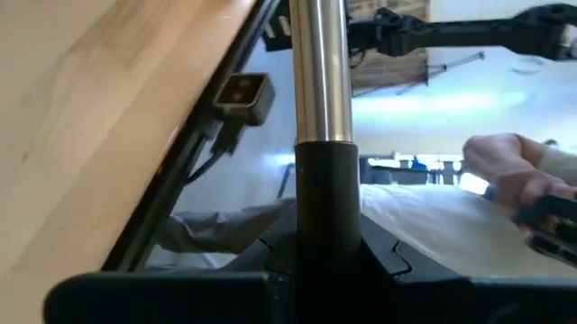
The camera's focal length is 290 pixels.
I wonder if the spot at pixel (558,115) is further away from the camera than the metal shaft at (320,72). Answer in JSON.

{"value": true}

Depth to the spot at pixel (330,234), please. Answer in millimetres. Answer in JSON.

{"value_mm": 85}

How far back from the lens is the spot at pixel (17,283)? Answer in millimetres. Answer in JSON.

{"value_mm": 155}

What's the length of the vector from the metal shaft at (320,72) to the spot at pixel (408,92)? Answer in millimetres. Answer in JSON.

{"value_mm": 3586}

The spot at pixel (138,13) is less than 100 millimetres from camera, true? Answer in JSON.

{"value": false}

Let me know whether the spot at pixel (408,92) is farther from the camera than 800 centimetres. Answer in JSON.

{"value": false}

